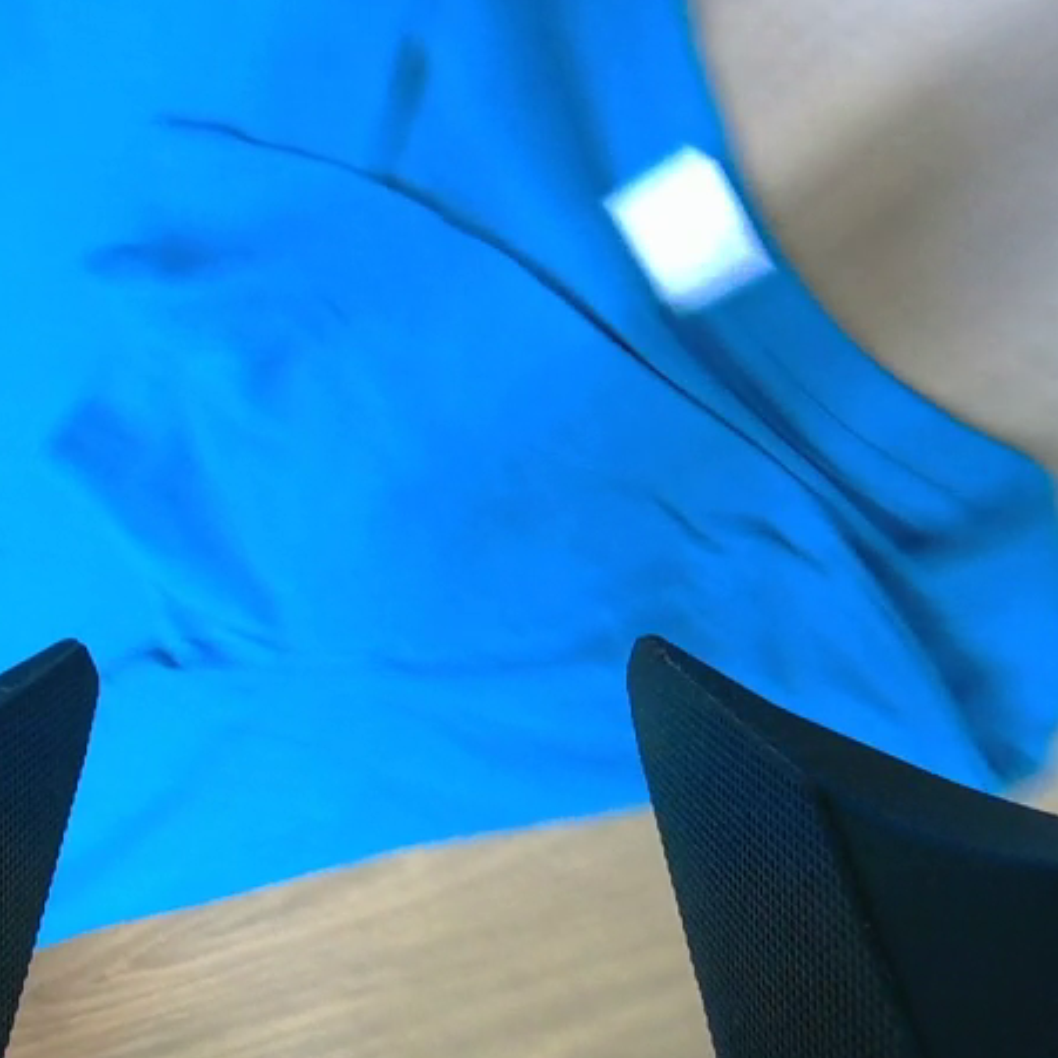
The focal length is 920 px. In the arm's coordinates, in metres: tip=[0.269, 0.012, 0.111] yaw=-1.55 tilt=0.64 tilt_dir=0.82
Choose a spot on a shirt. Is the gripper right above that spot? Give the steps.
Shirt: at (341, 390)
Going straight down, the gripper lands at: (551, 467)
Offset right in the image ≈ -0.059 m
Offset up in the image ≈ 0.011 m
Image right, in the arm's axes = (cos(yaw), sin(yaw)) = (cos(-1.55), sin(-1.55)) = (0.021, -1.000)
Image up, in the arm's axes = (-sin(yaw), cos(yaw)) = (1.000, 0.021)
Move = offset right × image right + offset up × image up = -0.059 × (0.021, -1.000) + 0.011 × (1.000, 0.021) = (0.010, 0.059) m
Goal = tip + move = (0.269, 0.012) + (0.010, 0.059) = (0.279, 0.071) m
Length of the move = √(0.010² + 0.059²) = 0.060 m
Lined up (within 0.02 m)? 0.060 ≥ 0.02, so no
